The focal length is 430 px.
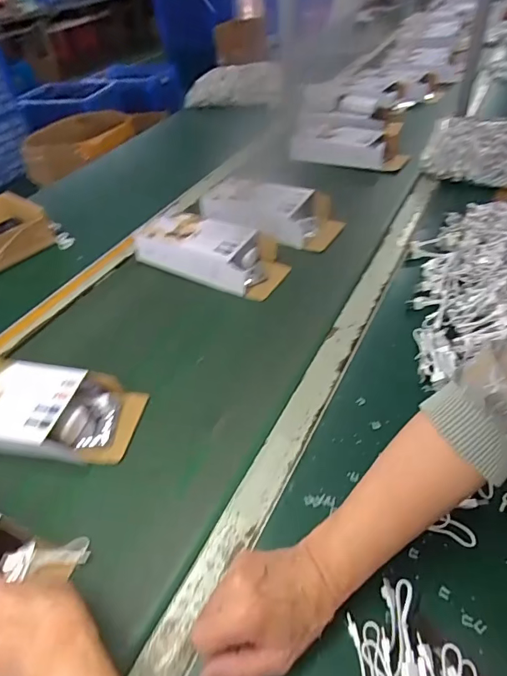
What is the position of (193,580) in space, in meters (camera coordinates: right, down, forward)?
(-0.053, 0.215, 0.387)

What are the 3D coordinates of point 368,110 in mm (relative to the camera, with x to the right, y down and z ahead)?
(279, -552, 1051)

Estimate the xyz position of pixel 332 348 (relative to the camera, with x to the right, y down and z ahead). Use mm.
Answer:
(103, 13, 569)

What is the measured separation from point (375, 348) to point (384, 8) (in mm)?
2475

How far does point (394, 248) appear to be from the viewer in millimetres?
723

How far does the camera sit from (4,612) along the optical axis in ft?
1.033

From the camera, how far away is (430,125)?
1.228m

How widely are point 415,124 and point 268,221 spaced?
28.27 inches

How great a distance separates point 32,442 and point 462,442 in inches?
16.23

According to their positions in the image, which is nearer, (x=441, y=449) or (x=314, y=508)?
(x=441, y=449)

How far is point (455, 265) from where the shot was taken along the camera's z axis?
62.0 cm

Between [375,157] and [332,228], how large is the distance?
0.281 metres

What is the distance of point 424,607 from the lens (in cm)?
35.3

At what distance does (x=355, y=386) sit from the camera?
1.688 ft

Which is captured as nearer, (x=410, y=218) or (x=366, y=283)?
(x=366, y=283)

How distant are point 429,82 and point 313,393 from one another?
112.7cm

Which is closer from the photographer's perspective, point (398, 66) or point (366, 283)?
point (366, 283)

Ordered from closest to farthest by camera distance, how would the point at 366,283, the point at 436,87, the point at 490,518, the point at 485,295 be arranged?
the point at 490,518
the point at 485,295
the point at 366,283
the point at 436,87

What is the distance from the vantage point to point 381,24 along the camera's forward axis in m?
2.255

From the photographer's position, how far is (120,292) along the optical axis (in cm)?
70.9

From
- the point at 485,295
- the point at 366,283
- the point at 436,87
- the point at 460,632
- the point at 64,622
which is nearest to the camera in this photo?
the point at 64,622

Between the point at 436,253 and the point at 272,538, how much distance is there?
0.487 metres

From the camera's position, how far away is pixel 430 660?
320mm
